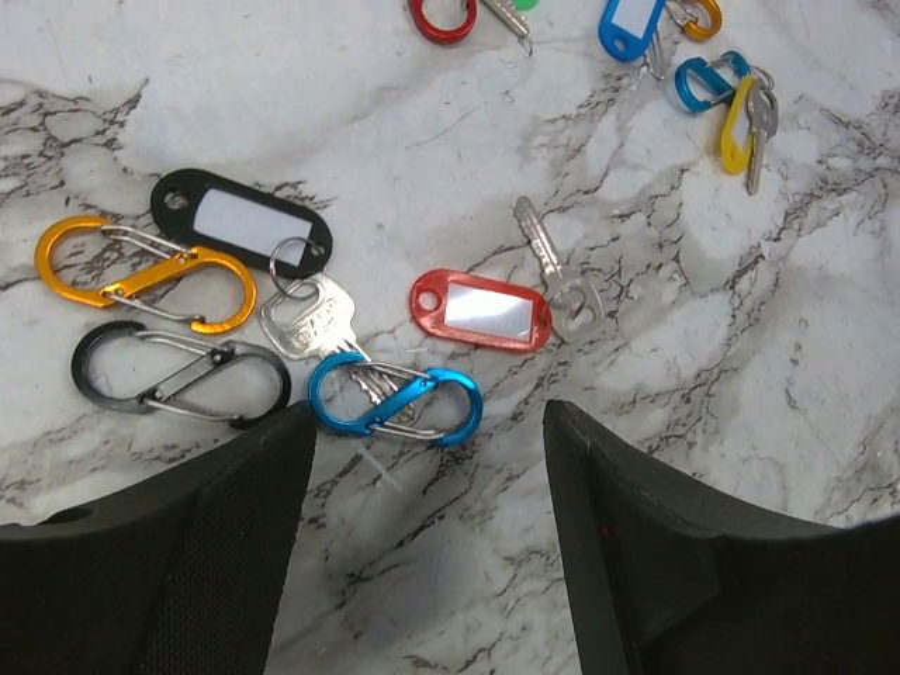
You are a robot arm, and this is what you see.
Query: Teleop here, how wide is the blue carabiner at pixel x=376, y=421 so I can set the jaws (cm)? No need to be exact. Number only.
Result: 2
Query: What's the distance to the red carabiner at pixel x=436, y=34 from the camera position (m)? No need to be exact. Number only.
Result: 0.19
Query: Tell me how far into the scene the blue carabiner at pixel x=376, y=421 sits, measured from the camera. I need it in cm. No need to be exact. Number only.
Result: 16
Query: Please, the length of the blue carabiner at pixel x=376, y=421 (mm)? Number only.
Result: 52
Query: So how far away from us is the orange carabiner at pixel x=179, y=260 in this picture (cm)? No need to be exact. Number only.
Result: 14
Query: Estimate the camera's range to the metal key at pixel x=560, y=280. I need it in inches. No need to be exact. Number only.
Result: 8
